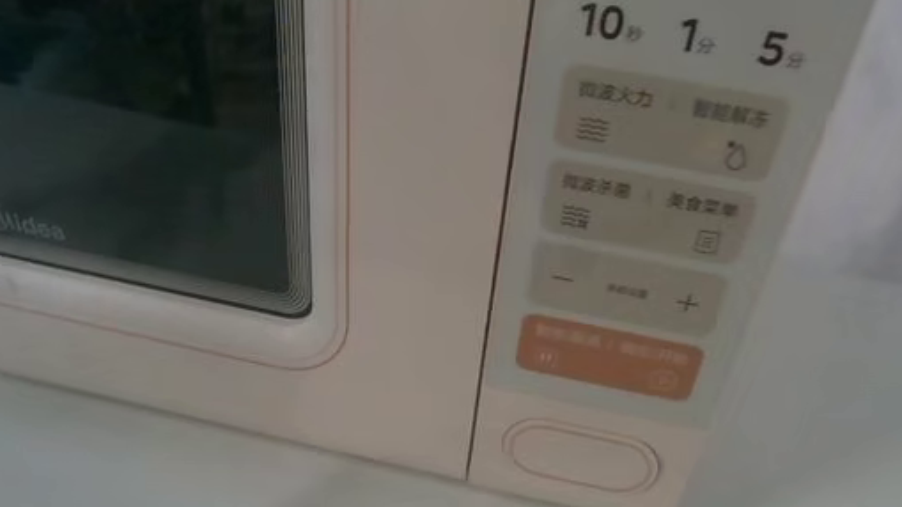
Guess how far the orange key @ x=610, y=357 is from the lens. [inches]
That's 9.1 in.
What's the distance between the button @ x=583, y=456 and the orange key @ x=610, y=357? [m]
~0.046 m
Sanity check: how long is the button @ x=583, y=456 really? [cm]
Somewhere around 5.5 cm.
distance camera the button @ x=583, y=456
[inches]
Close to 10.1 in.
